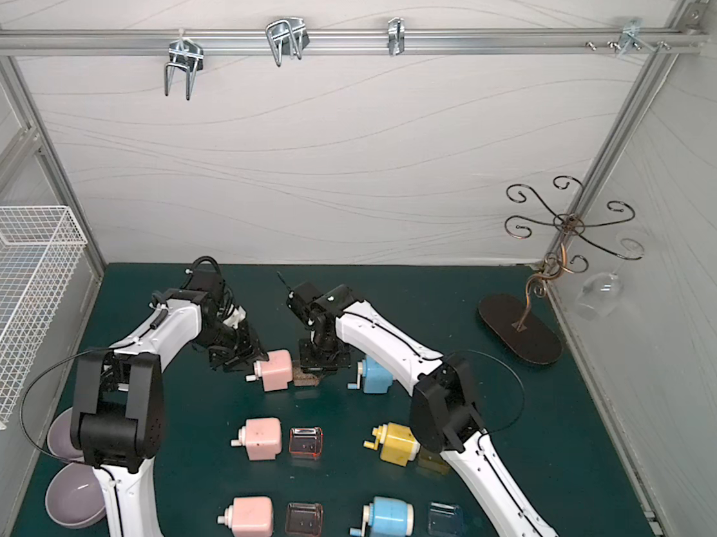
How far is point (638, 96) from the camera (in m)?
0.903
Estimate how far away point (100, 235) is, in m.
1.182
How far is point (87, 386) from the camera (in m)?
0.549
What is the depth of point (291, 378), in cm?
97.9
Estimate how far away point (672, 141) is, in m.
0.863
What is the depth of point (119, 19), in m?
0.819
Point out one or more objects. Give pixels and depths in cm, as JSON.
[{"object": "yellow sharpener", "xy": [397, 443], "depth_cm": 85.1}, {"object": "metal hook small", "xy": [396, 42], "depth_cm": 79.6}, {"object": "blue sharpener front row", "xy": [387, 520], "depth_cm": 75.9}, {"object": "metal hook", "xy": [185, 55], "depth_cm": 79.9}, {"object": "metal hook", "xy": [630, 36], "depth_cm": 78.0}, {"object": "aluminium top rail", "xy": [663, 40], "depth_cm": 80.6}]
